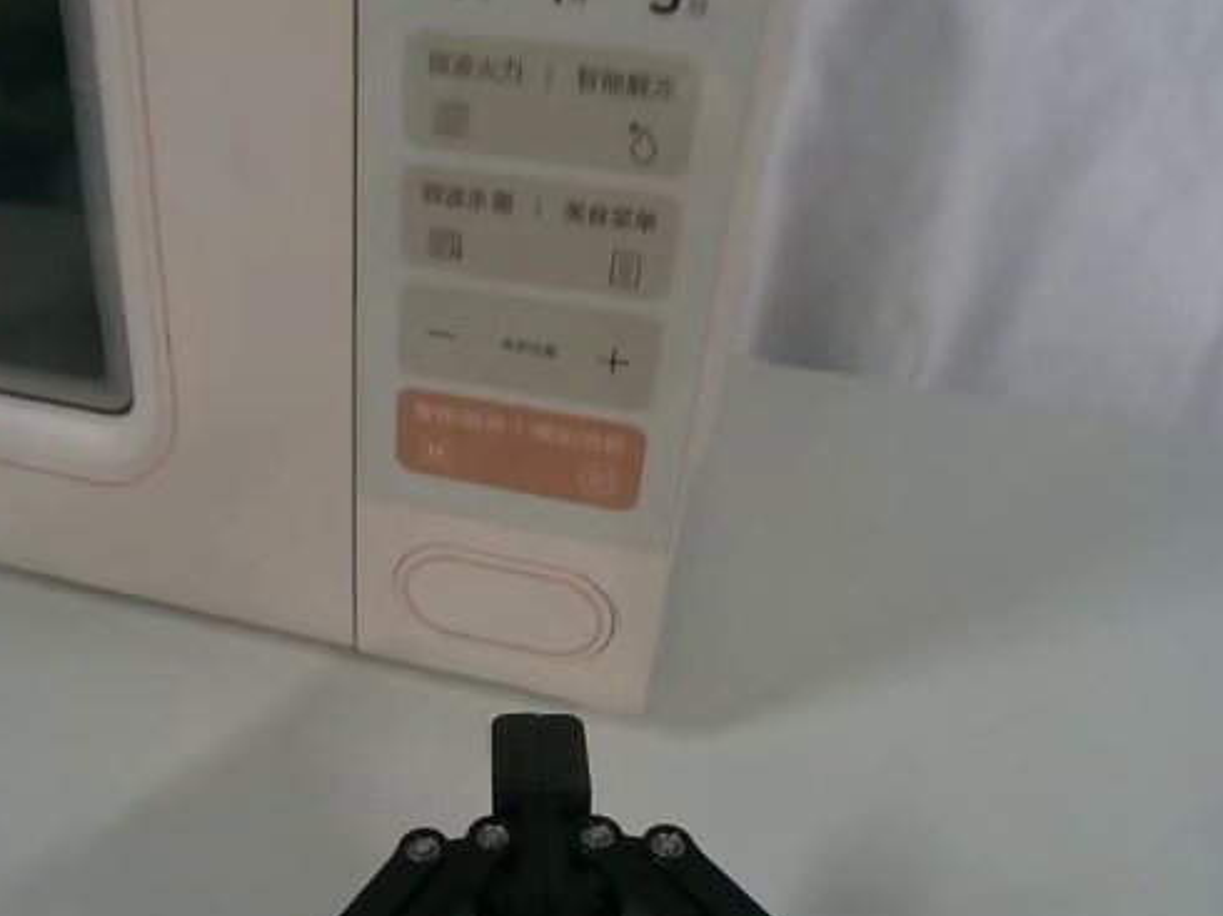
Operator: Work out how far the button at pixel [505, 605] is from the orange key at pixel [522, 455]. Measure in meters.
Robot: 0.045m.
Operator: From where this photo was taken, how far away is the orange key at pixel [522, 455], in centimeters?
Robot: 22.9cm.
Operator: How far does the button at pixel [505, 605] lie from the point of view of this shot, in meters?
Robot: 0.251m.
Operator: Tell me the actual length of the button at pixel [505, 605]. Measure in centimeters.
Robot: 5.5cm.
